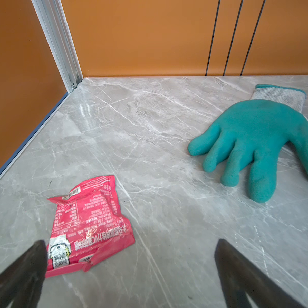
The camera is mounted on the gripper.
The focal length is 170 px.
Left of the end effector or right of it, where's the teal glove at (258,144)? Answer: right
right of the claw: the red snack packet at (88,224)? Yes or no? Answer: no
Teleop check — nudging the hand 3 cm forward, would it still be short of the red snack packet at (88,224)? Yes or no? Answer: yes
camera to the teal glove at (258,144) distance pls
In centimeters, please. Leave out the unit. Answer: 20.6
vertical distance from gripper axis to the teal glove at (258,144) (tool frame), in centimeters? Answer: up 0.2
